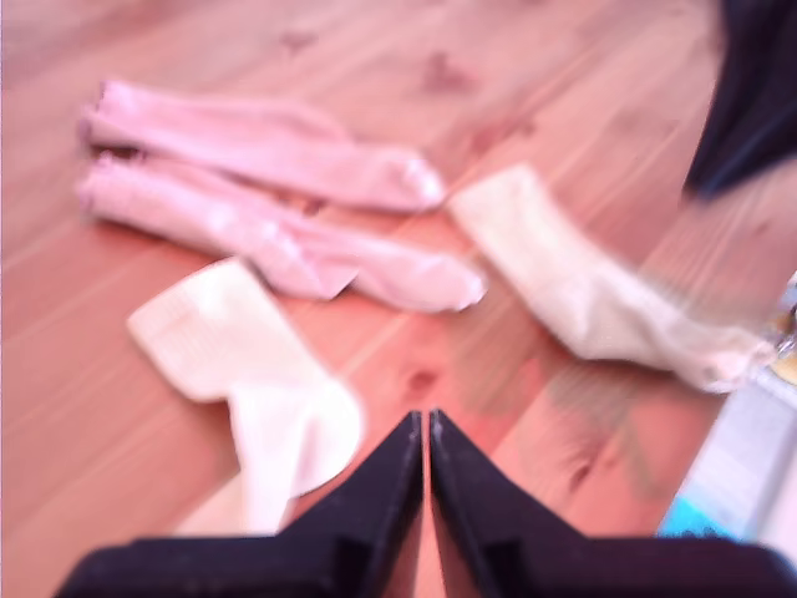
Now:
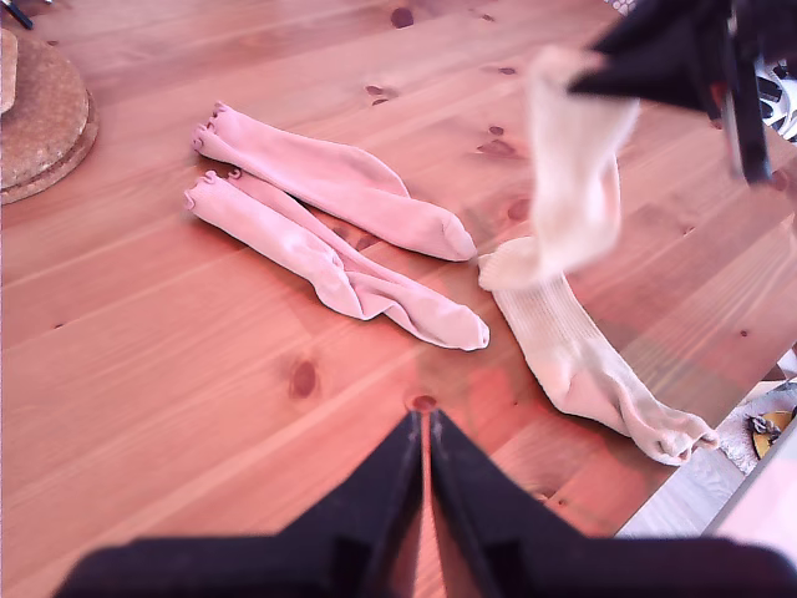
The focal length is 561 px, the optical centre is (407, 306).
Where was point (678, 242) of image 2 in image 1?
[667, 142]
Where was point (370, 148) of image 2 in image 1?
[297, 102]
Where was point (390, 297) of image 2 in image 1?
[353, 265]
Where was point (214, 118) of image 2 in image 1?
[102, 100]
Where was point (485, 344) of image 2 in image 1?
[477, 298]
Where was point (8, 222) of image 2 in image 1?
out of view
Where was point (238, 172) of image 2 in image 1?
[140, 155]
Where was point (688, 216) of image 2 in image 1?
[671, 111]
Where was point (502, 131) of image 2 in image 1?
[446, 56]
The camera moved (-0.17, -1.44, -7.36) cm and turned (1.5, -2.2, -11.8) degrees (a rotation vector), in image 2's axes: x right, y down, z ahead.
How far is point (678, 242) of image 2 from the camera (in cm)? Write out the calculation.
In image 1: (667, 142)
Lens distortion: small
With the camera's turn undone = (667, 142) rotated by (-1.5, 2.2, 11.8) degrees = (719, 214)
Disparity in x = 719 - 678 = 41 px
Pixels from centre = 719 - 407 = 312 px
Depth = (focal length * move right - pixels from centre * move ahead) / disparity = (561 * (-0.17) - 312 * (-7.36)) / 41 = (-95.37 - (-2296.32)) / 41 = 2200.95 / 41 = 53.7 cm
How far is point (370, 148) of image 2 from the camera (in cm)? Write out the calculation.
In image 1: (297, 102)
Lens distortion: small
With the camera's turn undone = (297, 102) rotated by (-1.5, 2.2, 11.8) degrees = (362, 104)
Disparity in y = 104 - 148 = -44 px
Pixels from centre = 104 - 306 = -202 px
Depth = (focal length * move down - pixels from centre * move ahead) / disparity = (561 * (-1.44) - (-202) * (-7.36)) / (-44) = (-807.84 - 1486.72) / (-44) = -2294.56 / (-44) = 52.1 cm
